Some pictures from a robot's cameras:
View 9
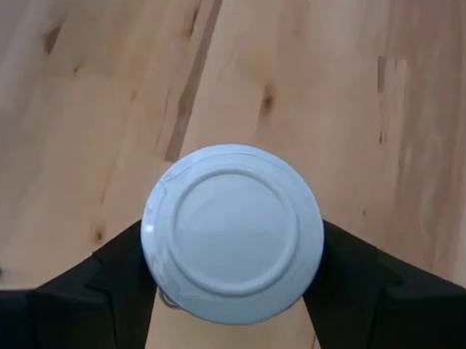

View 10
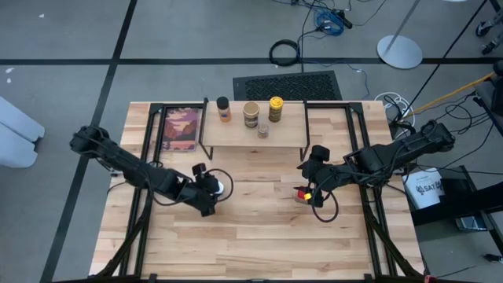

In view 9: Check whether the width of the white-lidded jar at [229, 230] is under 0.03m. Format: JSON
{"result": false}
